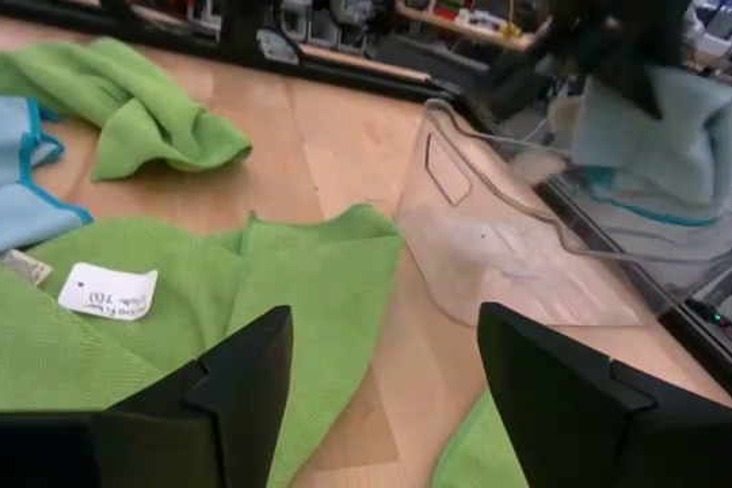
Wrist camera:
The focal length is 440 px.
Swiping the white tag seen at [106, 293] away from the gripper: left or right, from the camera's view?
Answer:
Left
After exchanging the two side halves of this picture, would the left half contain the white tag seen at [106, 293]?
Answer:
No
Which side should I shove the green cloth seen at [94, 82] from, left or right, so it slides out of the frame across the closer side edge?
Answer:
Right
